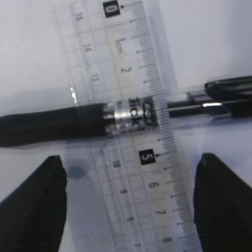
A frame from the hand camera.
EE vertical move in image to aim at the black pen located at [136, 113]	up
